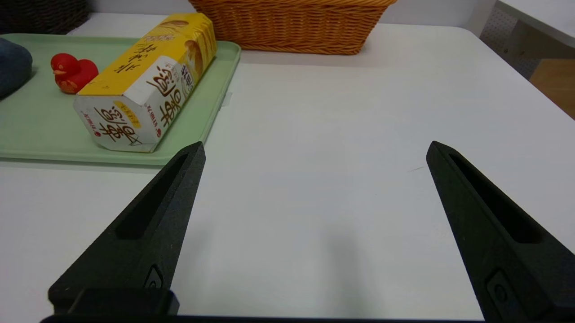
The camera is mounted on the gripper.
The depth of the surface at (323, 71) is 41 cm.
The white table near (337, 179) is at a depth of 26 cm.
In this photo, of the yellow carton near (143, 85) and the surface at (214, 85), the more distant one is the surface at (214, 85).
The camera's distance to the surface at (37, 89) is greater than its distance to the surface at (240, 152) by 7 cm.
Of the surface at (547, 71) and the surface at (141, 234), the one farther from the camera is the surface at (547, 71).
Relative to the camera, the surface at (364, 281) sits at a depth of 19 cm.
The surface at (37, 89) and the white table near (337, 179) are 37 cm apart.
